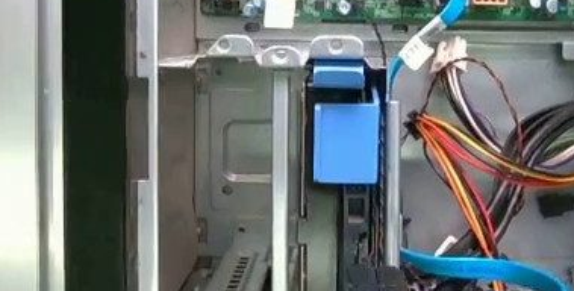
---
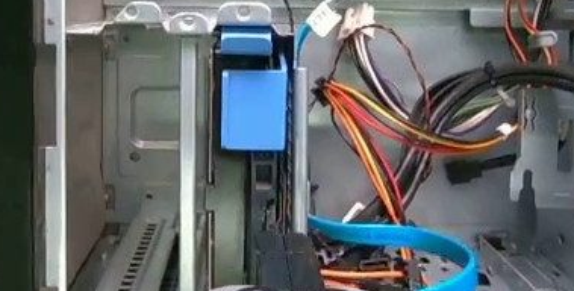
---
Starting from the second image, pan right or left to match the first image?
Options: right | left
left
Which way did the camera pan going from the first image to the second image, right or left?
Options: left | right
right
